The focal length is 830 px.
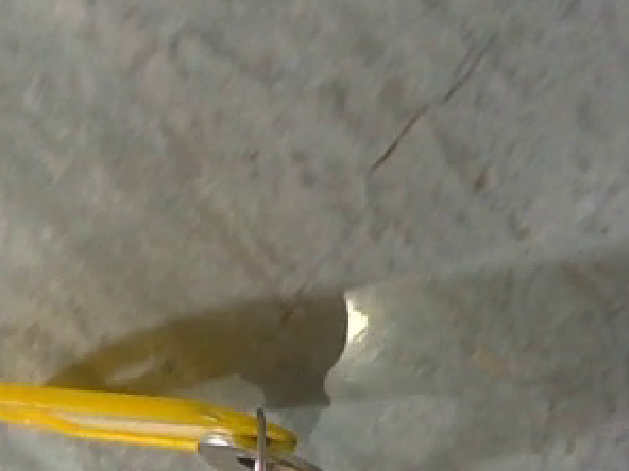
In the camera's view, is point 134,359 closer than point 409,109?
No

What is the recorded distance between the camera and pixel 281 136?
96 mm

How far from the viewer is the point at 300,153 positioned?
9.7 cm

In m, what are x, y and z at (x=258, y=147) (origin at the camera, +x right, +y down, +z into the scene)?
(-0.007, -0.010, 0.097)

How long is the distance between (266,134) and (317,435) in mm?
48

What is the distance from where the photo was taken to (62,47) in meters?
0.092

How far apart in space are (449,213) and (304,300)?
0.022 m

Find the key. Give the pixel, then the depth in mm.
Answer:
[120, 414], 112 mm

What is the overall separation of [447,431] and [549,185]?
0.040 m

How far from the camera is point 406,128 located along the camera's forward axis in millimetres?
95

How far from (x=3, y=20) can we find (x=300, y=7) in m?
0.034

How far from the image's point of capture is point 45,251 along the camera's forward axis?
10.7 centimetres

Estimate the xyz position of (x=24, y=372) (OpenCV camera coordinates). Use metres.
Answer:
(-0.042, 0.020, 0.119)

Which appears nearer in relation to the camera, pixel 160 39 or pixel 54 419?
pixel 160 39

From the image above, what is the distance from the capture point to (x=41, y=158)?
0.100 m

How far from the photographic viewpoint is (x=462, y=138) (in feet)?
0.311

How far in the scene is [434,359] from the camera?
11.2 centimetres
